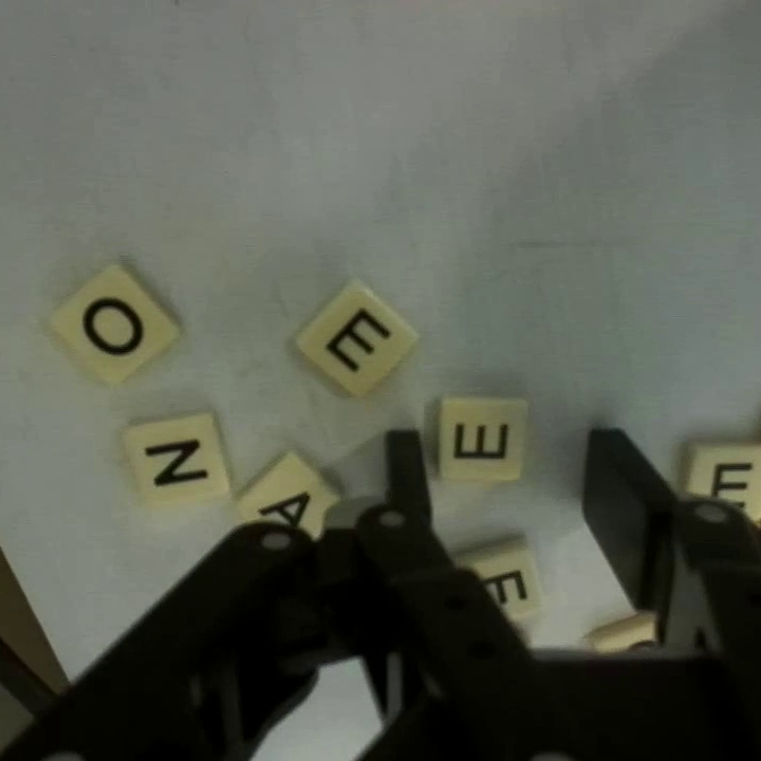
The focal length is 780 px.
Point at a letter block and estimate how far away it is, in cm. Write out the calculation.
Location: (174, 447)
Endpoints: (134, 469), (221, 452)
Size in the image = √((221 - 134)² + (469 - 452)²) = 89 px
Physical size ≈ 1.9 cm
Depth = focal length · physical size / size in the image = 780 · 1.9 / 89 = 16.7 cm
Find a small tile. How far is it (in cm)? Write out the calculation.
Location: (357, 339)
Endpoints: (324, 372), (390, 306)
Size in the image = √((390 - 324)² + (372 - 306)²) = 93 px
Physical size ≈ 1.9 cm
Depth = focal length · physical size / size in the image = 780 · 1.9 / 93 = 15.9 cm
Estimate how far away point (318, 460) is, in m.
0.168
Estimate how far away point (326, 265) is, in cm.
15.4
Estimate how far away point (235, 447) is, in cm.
16.7
